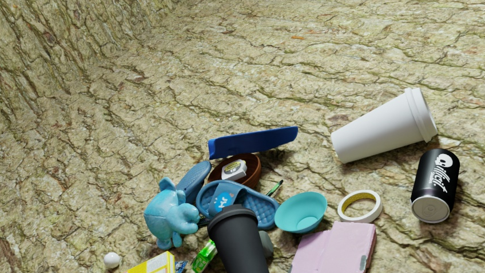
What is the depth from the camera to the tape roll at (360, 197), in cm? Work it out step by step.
Edges: (337, 206), (382, 206)
Physical size across the view ≈ 9.7 cm
Size in the image = 382 - 337 = 45 px
Focal length ≈ 520 px
Depth = focal length · physical size / size in the image = 520 · 9.7 / 45 = 112.1 cm
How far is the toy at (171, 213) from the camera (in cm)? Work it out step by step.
Edges: (159, 184), (198, 227)
Physical size across the view ≈ 14.1 cm
Size in the image = √((198 - 159)² + (227 - 184)²) = 58 px
Depth = focal length · physical size / size in the image = 520 · 14.1 / 58 = 126.4 cm
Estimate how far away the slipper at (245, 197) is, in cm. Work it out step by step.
Edges: (196, 201), (279, 206)
Physical size across the view ≈ 19.4 cm
Size in the image = √((279 - 196)² + (206 - 201)²) = 83 px
Depth = focal length · physical size / size in the image = 520 · 19.4 / 83 = 121.5 cm
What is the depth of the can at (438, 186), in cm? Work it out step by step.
Edges: (441, 148), (428, 223)
Physical size across the view ≈ 15.0 cm
Size in the image = √((441 - 428)² + (223 - 148)²) = 76 px
Depth = focal length · physical size / size in the image = 520 · 15.0 / 76 = 102.6 cm
